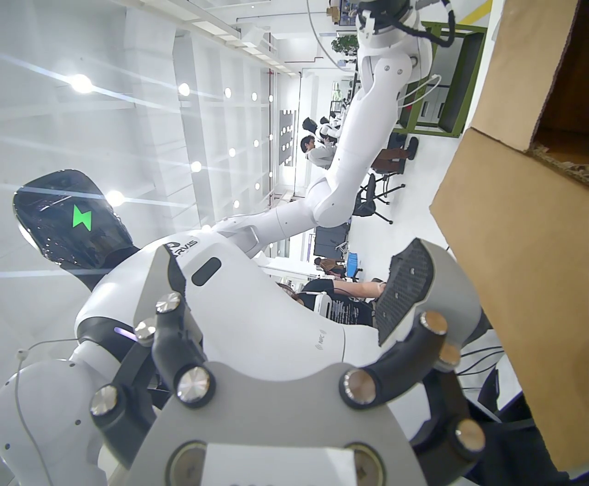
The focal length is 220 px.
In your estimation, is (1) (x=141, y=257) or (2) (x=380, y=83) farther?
(1) (x=141, y=257)

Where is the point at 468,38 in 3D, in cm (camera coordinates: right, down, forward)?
(111.1, -119.1, 118.1)

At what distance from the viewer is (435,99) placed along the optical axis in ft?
5.143

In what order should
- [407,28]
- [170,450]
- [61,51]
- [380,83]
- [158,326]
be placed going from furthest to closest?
[61,51], [380,83], [407,28], [158,326], [170,450]

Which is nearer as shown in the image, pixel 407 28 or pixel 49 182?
pixel 407 28

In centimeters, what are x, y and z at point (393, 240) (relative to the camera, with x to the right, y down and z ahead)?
(139.4, 9.0, 283.6)

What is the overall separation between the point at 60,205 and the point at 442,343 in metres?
0.574

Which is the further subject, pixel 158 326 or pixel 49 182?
pixel 49 182

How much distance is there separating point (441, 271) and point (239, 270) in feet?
1.205

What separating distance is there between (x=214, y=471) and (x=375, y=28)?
39.8 cm

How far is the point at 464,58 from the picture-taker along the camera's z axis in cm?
125.2

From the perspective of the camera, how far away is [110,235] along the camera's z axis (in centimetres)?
43.9

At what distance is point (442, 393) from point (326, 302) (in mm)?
1025

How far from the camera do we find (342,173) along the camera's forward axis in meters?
0.424

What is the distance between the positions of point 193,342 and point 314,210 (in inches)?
17.18

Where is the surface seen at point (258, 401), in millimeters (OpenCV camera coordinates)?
(-7, 44, 55)

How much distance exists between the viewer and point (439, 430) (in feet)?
0.197

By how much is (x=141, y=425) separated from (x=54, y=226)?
1.656 ft

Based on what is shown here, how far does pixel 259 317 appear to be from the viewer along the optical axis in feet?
1.181

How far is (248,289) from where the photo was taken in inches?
15.32

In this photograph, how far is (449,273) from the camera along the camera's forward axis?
0.073 metres

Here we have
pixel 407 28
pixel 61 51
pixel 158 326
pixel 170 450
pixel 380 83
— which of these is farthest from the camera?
pixel 61 51

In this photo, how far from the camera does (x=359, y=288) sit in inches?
45.14
